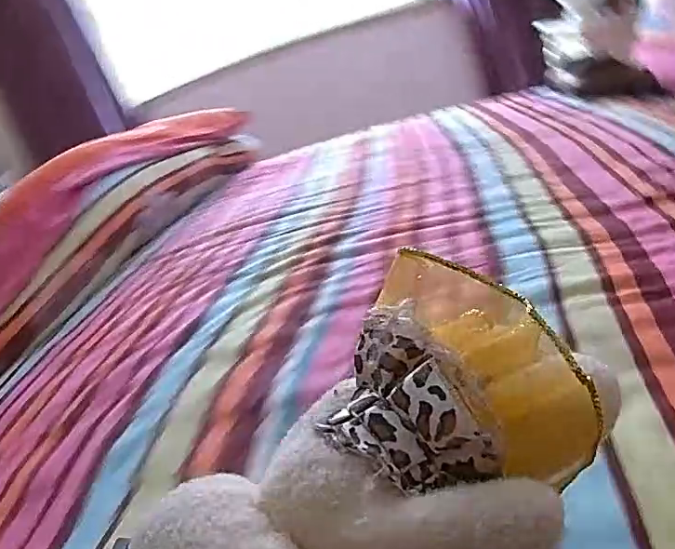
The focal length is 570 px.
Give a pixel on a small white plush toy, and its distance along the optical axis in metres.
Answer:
(325, 534), 0.084 metres

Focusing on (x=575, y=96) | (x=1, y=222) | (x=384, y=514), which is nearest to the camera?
(x=384, y=514)

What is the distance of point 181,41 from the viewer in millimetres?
2586

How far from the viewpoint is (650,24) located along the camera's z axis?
1.078 m

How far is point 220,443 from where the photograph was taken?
0.321 metres

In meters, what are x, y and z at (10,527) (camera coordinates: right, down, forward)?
(-0.212, 0.156, 0.302)

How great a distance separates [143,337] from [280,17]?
2.336 meters

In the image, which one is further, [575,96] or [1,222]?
[575,96]

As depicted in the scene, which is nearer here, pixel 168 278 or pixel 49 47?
pixel 168 278

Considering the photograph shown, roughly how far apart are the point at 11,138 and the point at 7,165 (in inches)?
5.90

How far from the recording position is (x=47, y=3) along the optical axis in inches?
93.57

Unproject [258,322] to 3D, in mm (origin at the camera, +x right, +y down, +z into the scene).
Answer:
(-66, 39, 474)

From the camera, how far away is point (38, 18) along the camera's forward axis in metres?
2.404

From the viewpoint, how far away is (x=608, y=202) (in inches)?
19.15

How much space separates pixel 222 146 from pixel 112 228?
1.689ft

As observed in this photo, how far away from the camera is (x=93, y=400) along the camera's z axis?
44.0cm

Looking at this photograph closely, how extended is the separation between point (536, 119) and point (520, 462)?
0.974 metres

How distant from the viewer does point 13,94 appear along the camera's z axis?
253.8 cm
